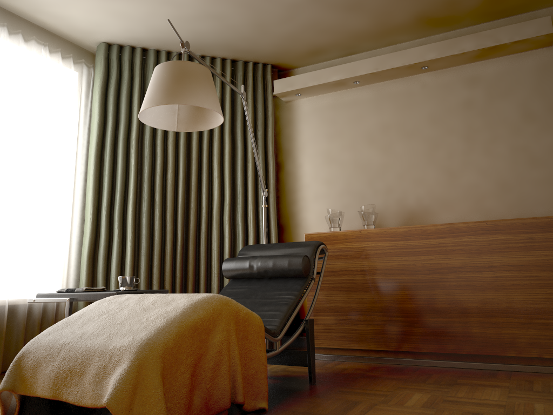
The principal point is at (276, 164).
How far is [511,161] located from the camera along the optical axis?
136 inches

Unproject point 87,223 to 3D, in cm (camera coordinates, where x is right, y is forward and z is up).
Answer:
(-142, 359, -45)

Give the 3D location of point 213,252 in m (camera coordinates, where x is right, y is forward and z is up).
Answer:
(-0.51, 3.86, -0.71)

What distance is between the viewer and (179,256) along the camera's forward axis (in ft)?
12.2

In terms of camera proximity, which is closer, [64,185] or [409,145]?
[64,185]

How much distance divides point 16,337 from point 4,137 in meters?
1.31

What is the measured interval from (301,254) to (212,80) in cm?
118

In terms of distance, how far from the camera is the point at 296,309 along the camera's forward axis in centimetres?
260

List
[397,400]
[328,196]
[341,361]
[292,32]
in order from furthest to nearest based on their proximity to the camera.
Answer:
[328,196]
[292,32]
[341,361]
[397,400]

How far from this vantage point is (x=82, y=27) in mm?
3655

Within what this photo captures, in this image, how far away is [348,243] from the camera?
3.44 m

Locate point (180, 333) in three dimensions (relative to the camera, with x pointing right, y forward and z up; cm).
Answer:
(-34, 170, -60)

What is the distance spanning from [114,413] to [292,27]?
9.83 ft

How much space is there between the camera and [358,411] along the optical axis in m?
2.06

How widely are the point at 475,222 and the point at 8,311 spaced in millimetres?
3063

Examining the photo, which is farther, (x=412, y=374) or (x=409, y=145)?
(x=409, y=145)

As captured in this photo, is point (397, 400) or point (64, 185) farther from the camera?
point (64, 185)

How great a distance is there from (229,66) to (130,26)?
91 cm

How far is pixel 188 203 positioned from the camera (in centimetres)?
390

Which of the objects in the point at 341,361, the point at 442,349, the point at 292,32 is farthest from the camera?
the point at 292,32

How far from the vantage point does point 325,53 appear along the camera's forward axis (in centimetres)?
417

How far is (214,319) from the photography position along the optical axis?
188cm

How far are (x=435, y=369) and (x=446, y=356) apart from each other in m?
0.13
